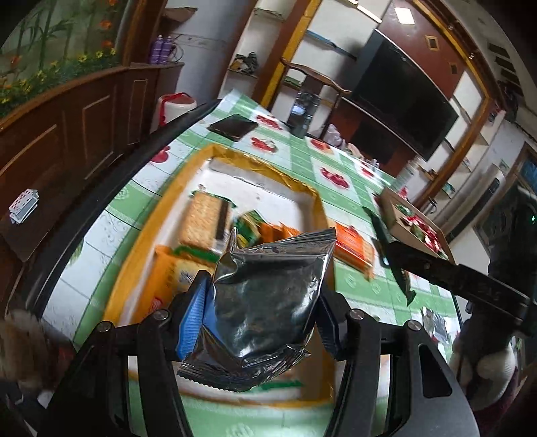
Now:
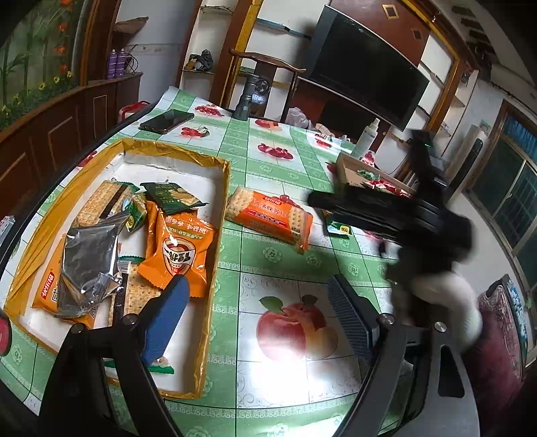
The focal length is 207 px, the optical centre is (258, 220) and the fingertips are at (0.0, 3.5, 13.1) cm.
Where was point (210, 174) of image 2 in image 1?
[296, 198]
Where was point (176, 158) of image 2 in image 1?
[267, 176]
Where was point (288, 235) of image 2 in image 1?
[361, 265]
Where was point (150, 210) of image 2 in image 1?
[267, 234]
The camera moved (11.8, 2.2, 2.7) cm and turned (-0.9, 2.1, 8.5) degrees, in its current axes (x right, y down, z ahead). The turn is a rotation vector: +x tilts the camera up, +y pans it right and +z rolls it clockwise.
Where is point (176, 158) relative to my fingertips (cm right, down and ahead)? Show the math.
In image 1: (267, 176)
Lens distortion: too large to triangulate
Depth by eye ≈ 29.2 cm
Right of the camera ≈ -12.6 cm
Down from the camera ≈ -9.5 cm
From the fingertips = (right, down, depth) − fingertips = (-12.6, -9.5, 29.2) − (0.0, 3.5, 13.1) = (-12.6, -13.0, 16.1) cm
Is that point where the fingertips would close? no
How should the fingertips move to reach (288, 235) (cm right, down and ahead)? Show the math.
In image 1: (361, 265)
Lens distortion: too large to triangulate
Depth by eye ≈ 26.3 cm
Right of the camera = (x − centre x) × depth / focal length = (288 − 258) × 26.3 / 207 = 3.8 cm
Down from the camera = (y − centre y) × depth / focal length = (235 − 220) × 26.3 / 207 = 1.9 cm
From the fingertips = (right, down, depth) − fingertips = (3.8, 1.9, 26.3) − (0.0, 3.5, 13.1) = (3.8, -1.6, 13.2) cm
Is that point where the fingertips would close? no
